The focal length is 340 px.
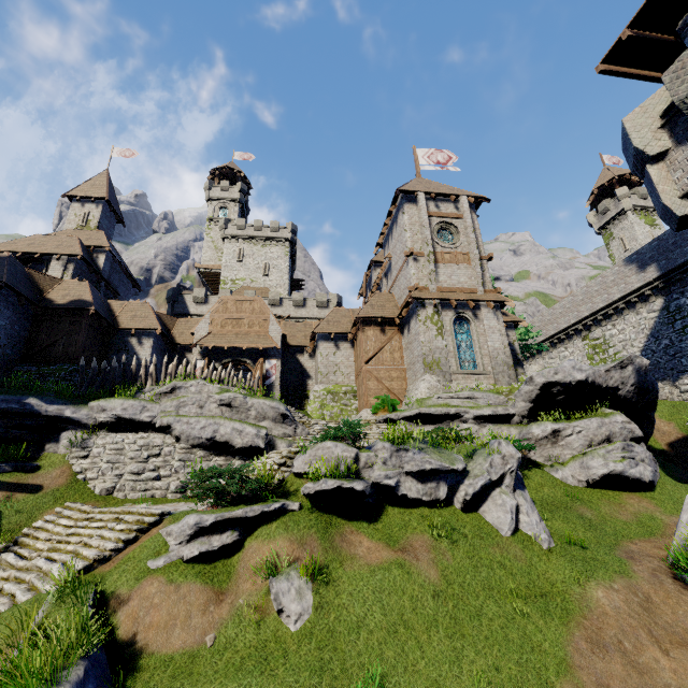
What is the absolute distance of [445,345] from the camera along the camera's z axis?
21.5m

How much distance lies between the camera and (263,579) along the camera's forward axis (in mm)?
8273

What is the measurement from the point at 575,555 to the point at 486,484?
2.79m

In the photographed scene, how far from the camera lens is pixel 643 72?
1697cm

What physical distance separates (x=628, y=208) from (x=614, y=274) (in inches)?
1328

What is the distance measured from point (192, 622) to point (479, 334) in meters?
20.3

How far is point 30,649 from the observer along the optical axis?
17.9ft

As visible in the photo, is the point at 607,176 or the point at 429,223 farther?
the point at 607,176

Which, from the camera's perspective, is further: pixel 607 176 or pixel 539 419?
pixel 607 176

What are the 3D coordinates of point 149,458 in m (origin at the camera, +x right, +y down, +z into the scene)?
(-8.32, 4.91, 14.75)

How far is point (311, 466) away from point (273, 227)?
48.7 metres

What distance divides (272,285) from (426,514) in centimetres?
4432

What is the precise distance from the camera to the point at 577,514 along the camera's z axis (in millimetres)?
11938

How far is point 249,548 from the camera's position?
348 inches

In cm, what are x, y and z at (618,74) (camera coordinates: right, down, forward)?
(1342, -1316, 1681)

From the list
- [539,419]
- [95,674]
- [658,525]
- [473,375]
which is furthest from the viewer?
[473,375]

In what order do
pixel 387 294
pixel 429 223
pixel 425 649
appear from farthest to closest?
1. pixel 387 294
2. pixel 429 223
3. pixel 425 649

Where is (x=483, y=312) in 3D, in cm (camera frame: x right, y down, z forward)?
(921, -210, 2277)

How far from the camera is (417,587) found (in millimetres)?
8344

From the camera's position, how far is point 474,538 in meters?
9.89

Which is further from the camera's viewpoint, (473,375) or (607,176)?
(607,176)

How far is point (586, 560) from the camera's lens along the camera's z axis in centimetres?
948

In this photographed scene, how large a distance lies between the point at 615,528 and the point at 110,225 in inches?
1835
